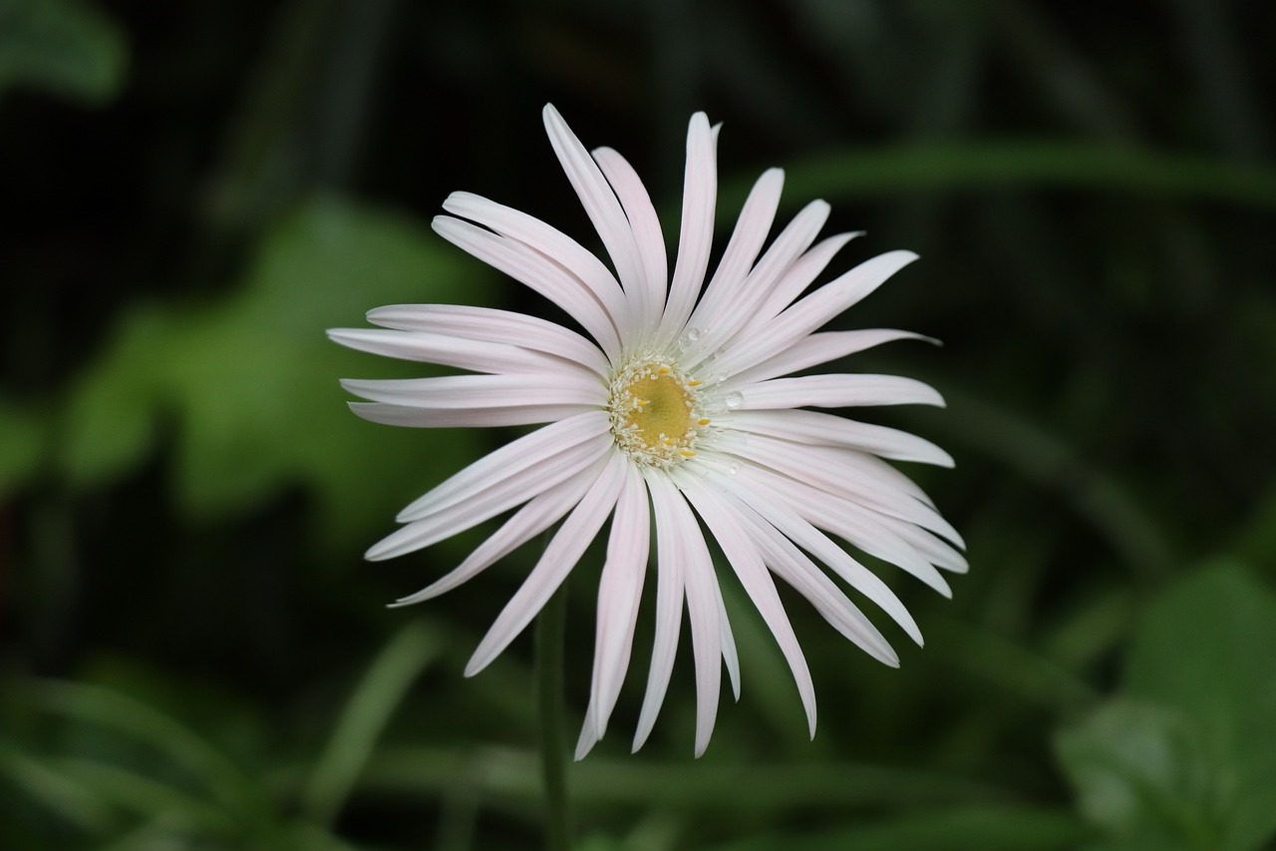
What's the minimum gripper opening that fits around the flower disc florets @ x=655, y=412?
1.5 centimetres.
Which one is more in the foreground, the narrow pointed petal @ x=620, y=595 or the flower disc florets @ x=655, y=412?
The narrow pointed petal.
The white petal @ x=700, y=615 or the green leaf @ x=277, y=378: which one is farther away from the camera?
The green leaf.
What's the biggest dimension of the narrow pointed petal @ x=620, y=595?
3.0 centimetres.
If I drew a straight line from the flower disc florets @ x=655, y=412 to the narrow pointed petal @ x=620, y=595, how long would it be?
4.4 centimetres.
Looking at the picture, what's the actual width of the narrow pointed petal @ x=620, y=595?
0.5 centimetres.
